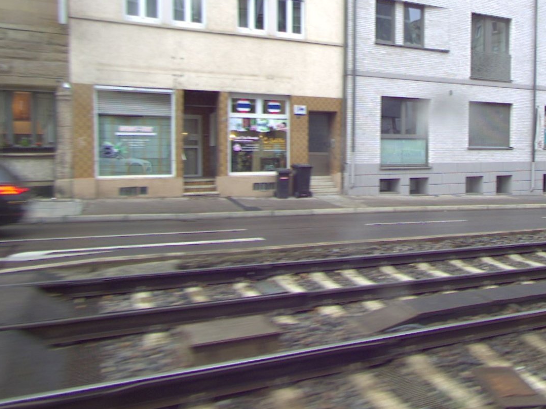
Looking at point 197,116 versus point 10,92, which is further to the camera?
point 197,116

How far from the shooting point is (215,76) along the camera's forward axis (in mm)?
15795

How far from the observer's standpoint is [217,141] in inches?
634

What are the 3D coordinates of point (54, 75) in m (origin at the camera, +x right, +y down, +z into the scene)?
(-5.80, -3.38, 14.43)

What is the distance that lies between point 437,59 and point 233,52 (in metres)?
7.85

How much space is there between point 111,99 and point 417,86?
10.4 meters

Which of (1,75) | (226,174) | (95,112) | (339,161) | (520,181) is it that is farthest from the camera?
(520,181)

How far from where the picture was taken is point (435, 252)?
25.8 feet

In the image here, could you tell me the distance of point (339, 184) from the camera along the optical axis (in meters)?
17.5

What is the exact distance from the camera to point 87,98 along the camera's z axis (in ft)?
48.3

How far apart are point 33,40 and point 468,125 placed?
591 inches

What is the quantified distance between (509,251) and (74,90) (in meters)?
11.9

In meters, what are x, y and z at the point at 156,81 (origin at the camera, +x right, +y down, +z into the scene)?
(-3.35, -3.48, 15.25)

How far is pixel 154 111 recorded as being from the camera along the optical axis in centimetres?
1551

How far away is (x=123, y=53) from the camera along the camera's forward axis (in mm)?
14893

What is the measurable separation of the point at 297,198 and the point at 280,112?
309 cm

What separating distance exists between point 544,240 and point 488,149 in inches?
460

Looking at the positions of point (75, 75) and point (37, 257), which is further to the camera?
point (75, 75)

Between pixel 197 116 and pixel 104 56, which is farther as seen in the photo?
pixel 197 116

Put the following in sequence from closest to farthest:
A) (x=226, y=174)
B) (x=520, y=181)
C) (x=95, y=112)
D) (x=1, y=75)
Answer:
(x=1, y=75) → (x=95, y=112) → (x=226, y=174) → (x=520, y=181)

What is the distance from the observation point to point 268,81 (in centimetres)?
1635

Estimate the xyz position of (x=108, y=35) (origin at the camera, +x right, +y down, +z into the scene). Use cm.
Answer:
(-455, -457, 1471)

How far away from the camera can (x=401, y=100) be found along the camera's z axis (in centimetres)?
1812
